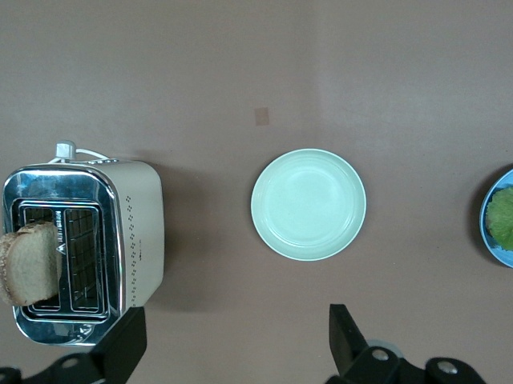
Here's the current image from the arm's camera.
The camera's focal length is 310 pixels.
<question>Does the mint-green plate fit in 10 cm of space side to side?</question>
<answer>nope</answer>
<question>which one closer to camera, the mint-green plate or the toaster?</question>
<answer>the toaster</answer>
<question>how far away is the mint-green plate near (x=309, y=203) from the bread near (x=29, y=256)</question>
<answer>roughly 41.7 cm</answer>
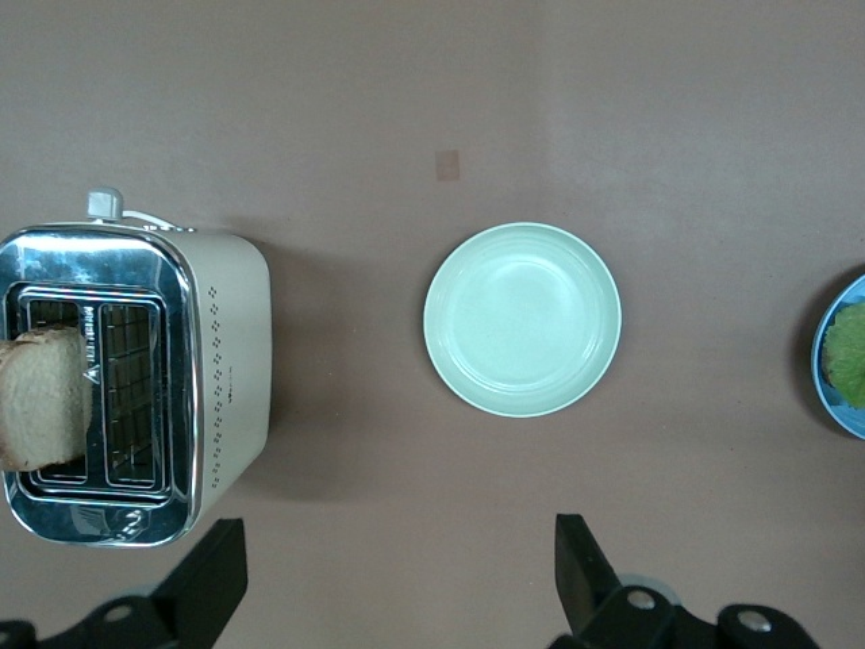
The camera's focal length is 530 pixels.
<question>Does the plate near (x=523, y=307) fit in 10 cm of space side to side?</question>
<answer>nope</answer>
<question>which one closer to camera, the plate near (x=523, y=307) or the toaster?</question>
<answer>the toaster</answer>
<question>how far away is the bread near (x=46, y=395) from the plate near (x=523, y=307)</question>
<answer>roughly 41.4 cm</answer>
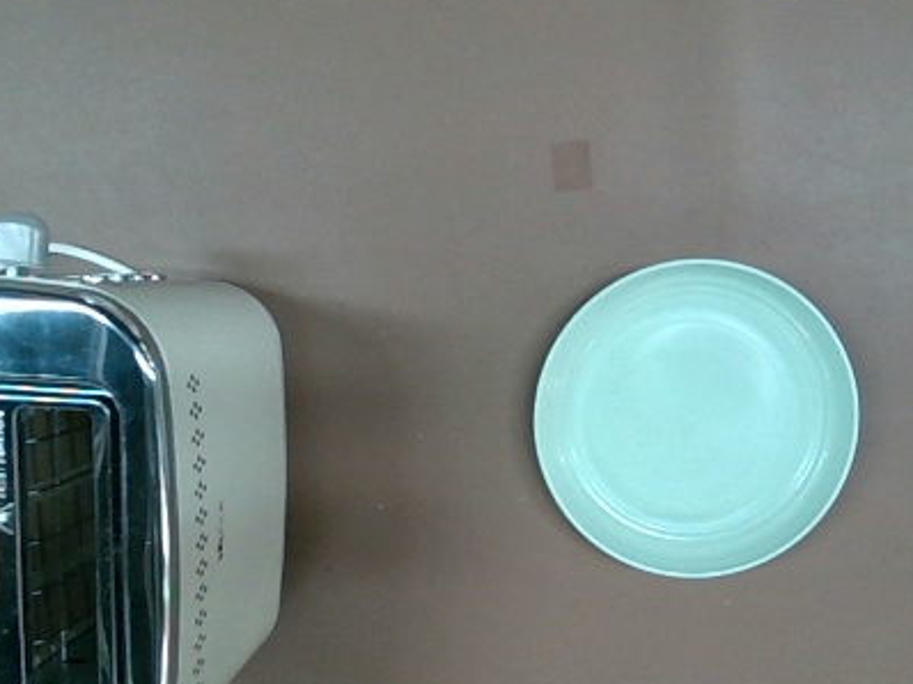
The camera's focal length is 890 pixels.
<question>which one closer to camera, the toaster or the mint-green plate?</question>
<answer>the toaster</answer>
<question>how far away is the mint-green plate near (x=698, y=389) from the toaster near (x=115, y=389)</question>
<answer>roughly 33.3 cm</answer>
